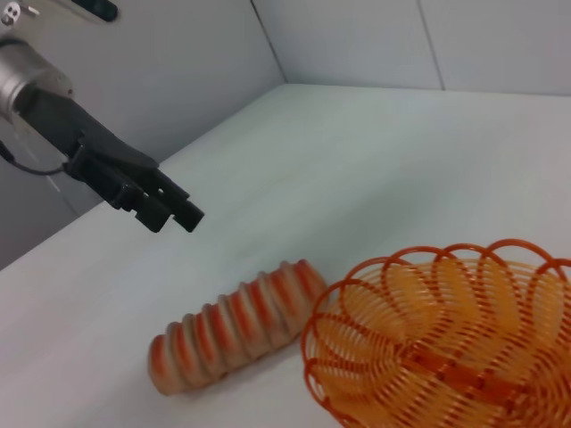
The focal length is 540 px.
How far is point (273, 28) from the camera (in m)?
0.895
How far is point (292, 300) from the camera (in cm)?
38.7
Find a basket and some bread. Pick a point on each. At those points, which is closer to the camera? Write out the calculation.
Basket: at (446, 334), depth ≈ 32.9 cm
Bread: at (234, 325), depth ≈ 38.3 cm
Depths: 32.9 < 38.3
Closer: basket
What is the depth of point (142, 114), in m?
0.884
